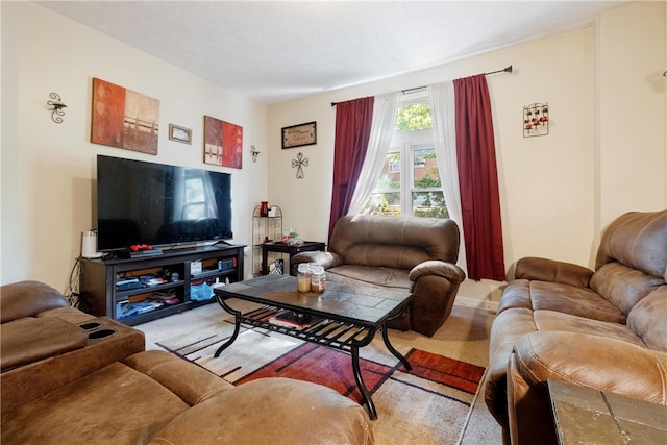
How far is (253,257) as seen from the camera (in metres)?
4.12

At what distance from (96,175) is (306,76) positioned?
2.41 meters

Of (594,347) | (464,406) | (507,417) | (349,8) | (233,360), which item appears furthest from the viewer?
(349,8)

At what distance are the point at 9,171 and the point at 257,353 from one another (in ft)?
6.67

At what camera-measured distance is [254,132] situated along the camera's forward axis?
4.23m

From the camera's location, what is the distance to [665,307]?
47.5 inches

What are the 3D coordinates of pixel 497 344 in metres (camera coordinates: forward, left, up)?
(1.29, -0.73, -0.54)

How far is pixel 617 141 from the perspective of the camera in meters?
2.35

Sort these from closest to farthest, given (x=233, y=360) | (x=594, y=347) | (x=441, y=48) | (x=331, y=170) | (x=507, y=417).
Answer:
(x=594, y=347), (x=507, y=417), (x=233, y=360), (x=441, y=48), (x=331, y=170)

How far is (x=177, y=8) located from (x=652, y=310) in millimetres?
3525

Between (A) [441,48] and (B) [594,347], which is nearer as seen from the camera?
(B) [594,347]

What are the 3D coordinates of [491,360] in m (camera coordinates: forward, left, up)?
(1.19, -0.65, -0.56)

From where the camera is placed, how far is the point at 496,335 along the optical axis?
4.62 feet

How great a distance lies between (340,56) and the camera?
3029mm

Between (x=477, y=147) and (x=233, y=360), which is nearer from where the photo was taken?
(x=233, y=360)

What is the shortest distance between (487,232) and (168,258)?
10.2ft

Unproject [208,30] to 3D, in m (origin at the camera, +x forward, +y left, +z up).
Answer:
(2.60, 1.12, 1.72)

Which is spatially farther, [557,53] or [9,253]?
[557,53]

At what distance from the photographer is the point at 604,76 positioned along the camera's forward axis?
94.0 inches

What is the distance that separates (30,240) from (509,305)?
3.48 m

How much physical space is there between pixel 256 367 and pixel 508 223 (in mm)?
2638

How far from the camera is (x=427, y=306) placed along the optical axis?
2.23 metres

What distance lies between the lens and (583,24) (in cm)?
254
